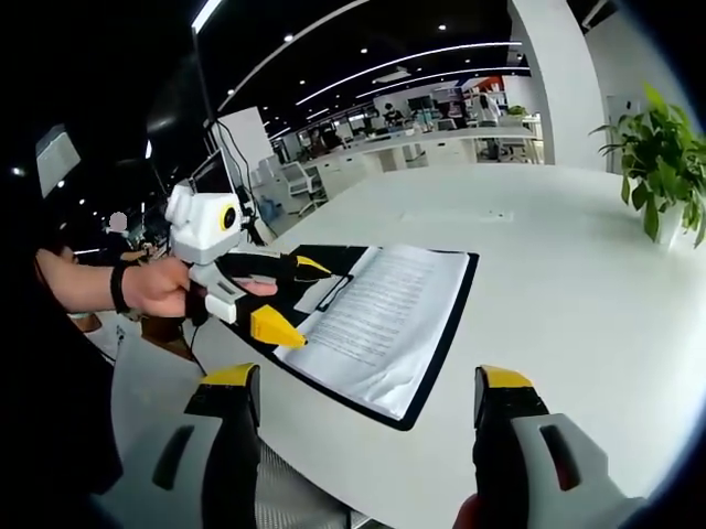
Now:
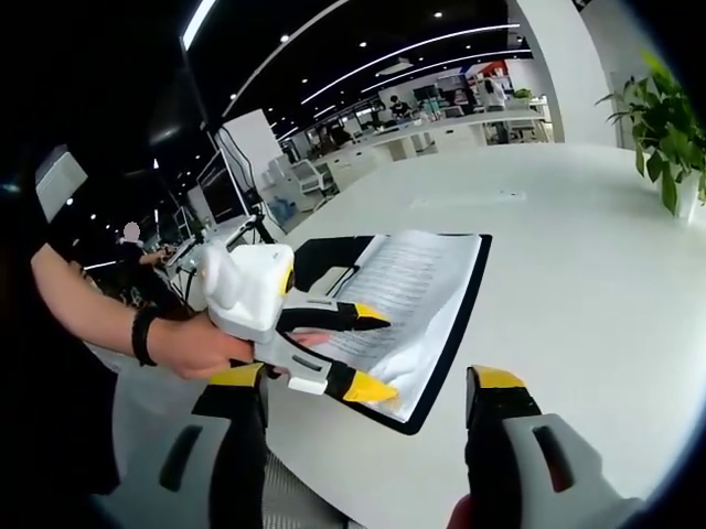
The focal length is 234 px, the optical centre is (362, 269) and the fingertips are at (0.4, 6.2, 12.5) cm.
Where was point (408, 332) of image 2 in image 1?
[400, 340]
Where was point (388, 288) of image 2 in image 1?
[382, 297]
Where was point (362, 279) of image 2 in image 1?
[356, 288]
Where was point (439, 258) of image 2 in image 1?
[430, 272]
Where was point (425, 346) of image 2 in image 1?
[416, 354]
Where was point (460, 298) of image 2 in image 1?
[448, 310]
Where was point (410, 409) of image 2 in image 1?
[404, 408]
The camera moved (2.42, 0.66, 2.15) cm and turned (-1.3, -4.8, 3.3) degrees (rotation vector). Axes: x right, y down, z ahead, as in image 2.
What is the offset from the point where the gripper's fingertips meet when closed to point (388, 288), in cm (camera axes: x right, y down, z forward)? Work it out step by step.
Same point in image 1: (382, 297)
Lens distortion: small
Corrected for the turn = (382, 297) rotated by (1.3, 4.8, -3.3) degrees = (403, 290)
Parallax in x = 403 − 388 = 15 px
Pixels from centre = 403 − 362 = 41 px
Depth = (focal length × move right − pixels from centre × move ahead) ÷ parallax = (234 × 2.42 − 41 × 2.15) ÷ 15 = (566.28 − 88.15) ÷ 15 = 478.13 ÷ 15 = 31.9 cm
Right of the camera = (x − centre x) × depth ÷ focal length = (388 − 362) × 31.9 ÷ 234 = 3.5 cm
Down from the camera = (y − centre y) × depth ÷ focal length = (288 − 269) × 31.9 ÷ 234 = 2.6 cm
Offset = (right, down, depth) − fingertips = (3.5, 2.6, 31.9) − (0.4, 6.2, 12.5) = (3.1, -3.6, 19.4) cm
Between the fingers? no
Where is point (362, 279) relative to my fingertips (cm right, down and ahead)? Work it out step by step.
Same point in image 1: (356, 288)
Lens distortion: small
Corrected for the turn = (356, 288) rotated by (1.3, 4.8, -3.3) degrees = (377, 282)
Parallax in x = 377 − 362 = 15 px
Pixels from centre = 377 − 362 = 15 px
Depth = (focal length × move right − pixels from centre × move ahead) ÷ parallax = (234 × 2.42 − 15 × 2.15) ÷ 15 = (566.28 − 32.25) ÷ 15 = 534.03 ÷ 15 = 35.6 cm
Right of the camera = (x − centre x) × depth ÷ focal length = (362 − 362) × 35.6 ÷ 234 = 0.0 cm
Down from the camera = (y − centre y) × depth ÷ focal length = (279 − 269) × 35.6 ÷ 234 = 1.5 cm
Offset = (right, down, depth) − fingertips = (0.0, 1.5, 35.6) − (0.4, 6.2, 12.5) = (-0.4, -4.7, 23.1) cm
Between the fingers? no
